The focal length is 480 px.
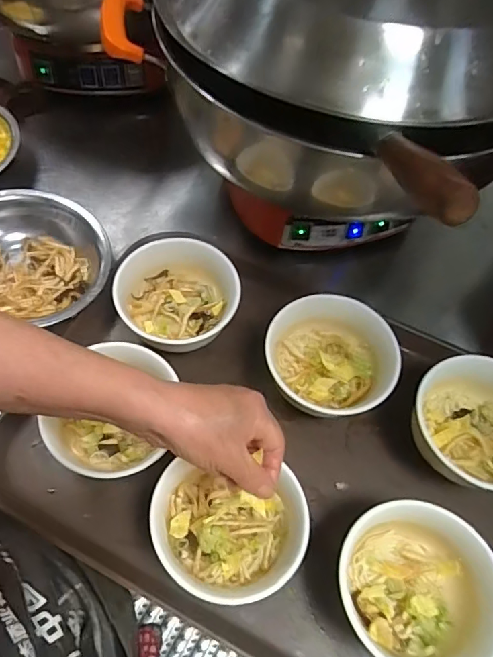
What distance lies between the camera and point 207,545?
40.0 centimetres

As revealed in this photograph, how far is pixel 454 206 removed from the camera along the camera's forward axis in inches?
11.40

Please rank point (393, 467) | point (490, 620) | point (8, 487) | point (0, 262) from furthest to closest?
point (0, 262) → point (393, 467) → point (8, 487) → point (490, 620)

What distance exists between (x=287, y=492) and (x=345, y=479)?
0.10 meters

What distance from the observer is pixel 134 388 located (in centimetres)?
29.2

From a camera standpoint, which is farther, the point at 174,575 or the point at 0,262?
the point at 0,262

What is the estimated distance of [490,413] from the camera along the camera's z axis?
50.4cm

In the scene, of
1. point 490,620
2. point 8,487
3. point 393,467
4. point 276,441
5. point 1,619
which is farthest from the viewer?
point 393,467

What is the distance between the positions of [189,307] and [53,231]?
214 mm

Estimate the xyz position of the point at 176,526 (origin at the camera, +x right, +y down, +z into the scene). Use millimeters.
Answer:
(-62, 175, 406)

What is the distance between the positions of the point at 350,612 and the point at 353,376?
21.9cm

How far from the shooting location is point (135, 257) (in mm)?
525

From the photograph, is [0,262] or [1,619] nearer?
[1,619]

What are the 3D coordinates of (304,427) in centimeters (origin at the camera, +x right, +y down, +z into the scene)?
(6.1, 10.7, 51.4)

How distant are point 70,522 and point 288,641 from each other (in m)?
0.23

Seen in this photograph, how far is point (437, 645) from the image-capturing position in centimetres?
38.5

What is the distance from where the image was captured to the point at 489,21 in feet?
1.26

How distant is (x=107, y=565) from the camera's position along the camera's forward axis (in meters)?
0.43

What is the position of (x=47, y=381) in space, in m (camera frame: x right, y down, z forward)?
(-0.125, 0.033, 0.286)

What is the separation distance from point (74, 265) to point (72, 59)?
0.34m

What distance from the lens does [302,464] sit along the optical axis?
1.615 ft

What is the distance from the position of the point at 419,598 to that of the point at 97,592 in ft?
0.91

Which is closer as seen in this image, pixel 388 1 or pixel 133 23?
pixel 388 1
